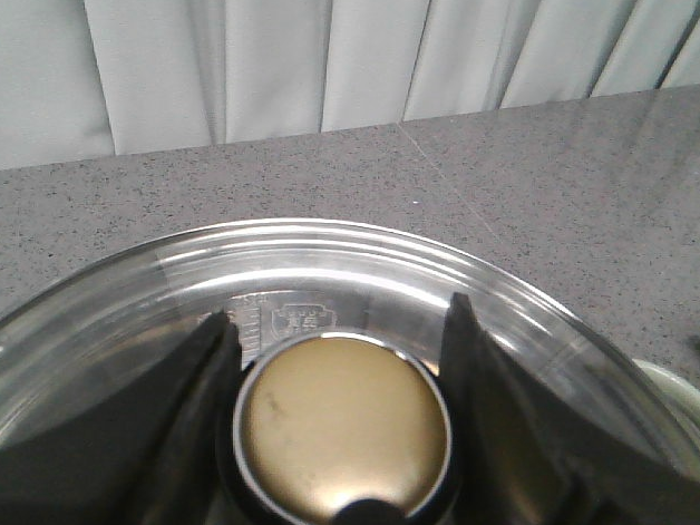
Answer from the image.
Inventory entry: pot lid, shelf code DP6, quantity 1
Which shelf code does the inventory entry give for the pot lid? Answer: Shelf code DP6
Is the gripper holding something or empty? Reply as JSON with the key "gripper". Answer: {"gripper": "holding something"}
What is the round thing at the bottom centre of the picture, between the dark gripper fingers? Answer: It is a gold-coloured knob.
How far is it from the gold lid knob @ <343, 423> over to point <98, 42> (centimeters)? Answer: 39.3
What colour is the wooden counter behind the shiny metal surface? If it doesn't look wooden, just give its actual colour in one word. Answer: Grey
